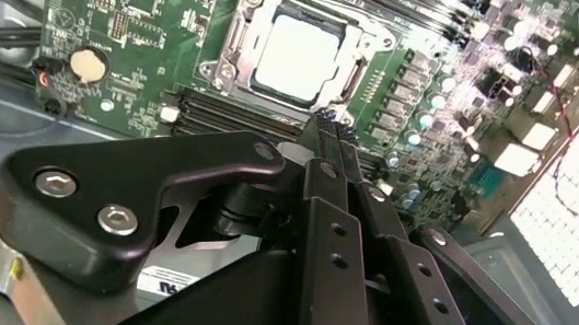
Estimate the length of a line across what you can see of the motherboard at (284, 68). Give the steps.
Physical size ≈ 30.6 cm
Edges: (45, 68), (572, 68)
Size in pixels = 572 − 45 = 527 px
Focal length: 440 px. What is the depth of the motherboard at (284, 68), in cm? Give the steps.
Distance from the camera = focal length × physical size / size in pixels = 440 × 30.6 / 527 = 25.5 cm
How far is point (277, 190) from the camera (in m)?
0.110
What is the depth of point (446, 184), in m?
0.310
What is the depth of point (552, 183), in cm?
25.5
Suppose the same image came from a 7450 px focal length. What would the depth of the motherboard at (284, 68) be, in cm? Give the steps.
Distance from the camera = focal length × physical size / size in pixels = 7450 × 30.6 / 527 = 432.6 cm
